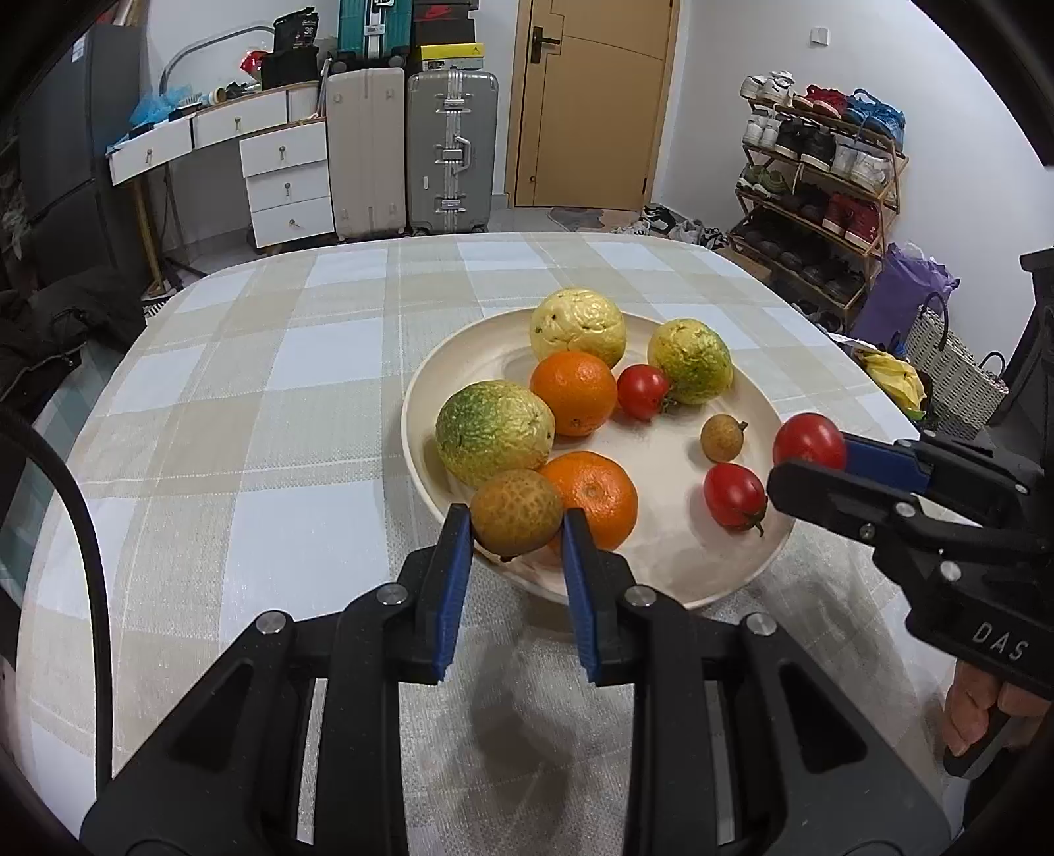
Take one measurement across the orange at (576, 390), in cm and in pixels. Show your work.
Actual size ≈ 3.9 cm
Endpoints: (554, 354), (598, 426)
Apparent size = √((598 - 554)² + (426 - 354)²) = 84 px
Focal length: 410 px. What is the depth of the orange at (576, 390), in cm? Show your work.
Depth = focal length · actual size / apparent size = 410 · 3.9 / 84 = 19.0 cm
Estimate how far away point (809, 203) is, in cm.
104.5
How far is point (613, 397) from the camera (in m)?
0.187
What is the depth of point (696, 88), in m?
1.553
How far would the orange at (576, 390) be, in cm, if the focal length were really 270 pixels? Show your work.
Depth = focal length · actual size / apparent size = 270 · 3.9 / 84 = 12.5 cm
